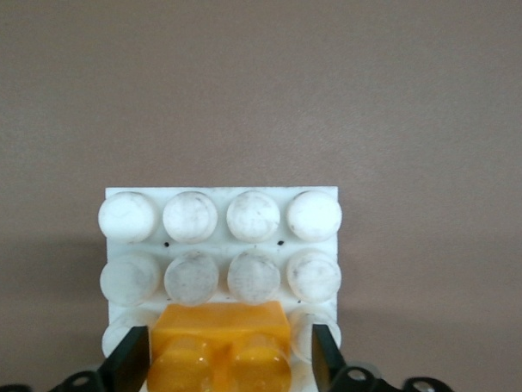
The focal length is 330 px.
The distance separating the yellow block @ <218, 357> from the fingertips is 23 millimeters.
